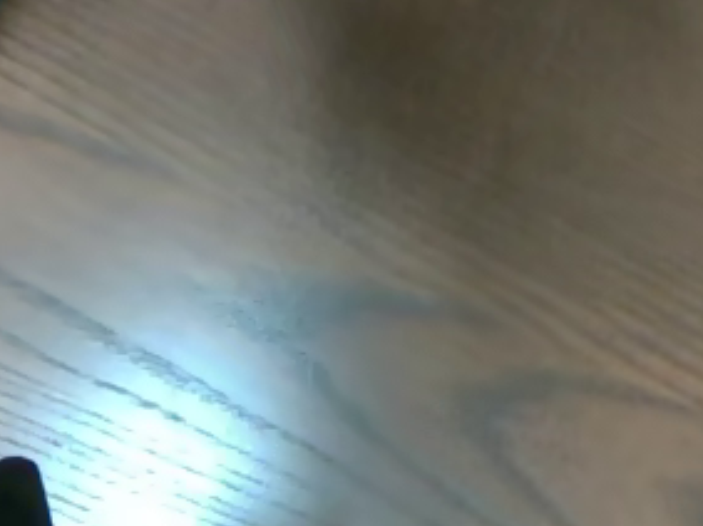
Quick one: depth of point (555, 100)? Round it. 13 inches
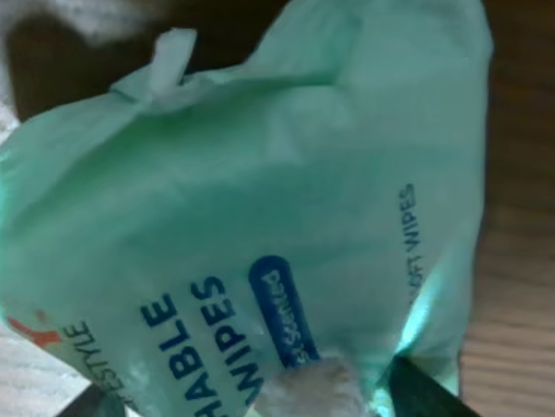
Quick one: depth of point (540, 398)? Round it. 5 inches
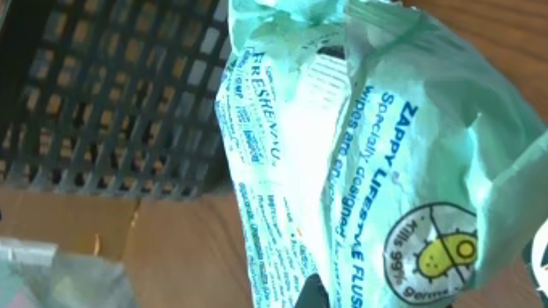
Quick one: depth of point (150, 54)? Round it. 21 inches
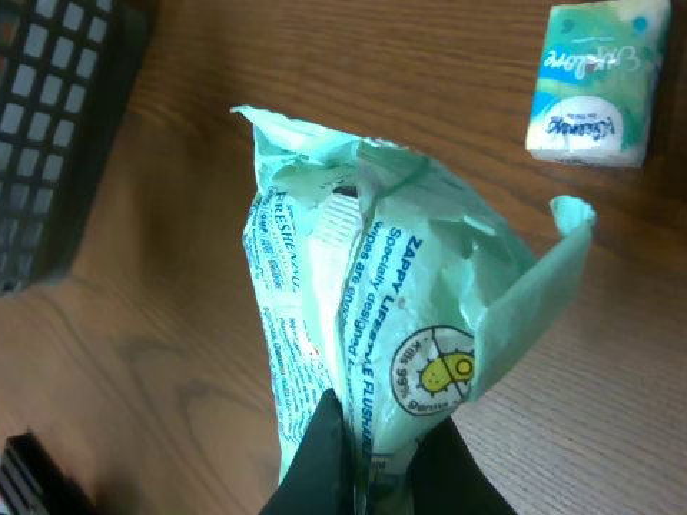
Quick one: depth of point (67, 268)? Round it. 21 inches
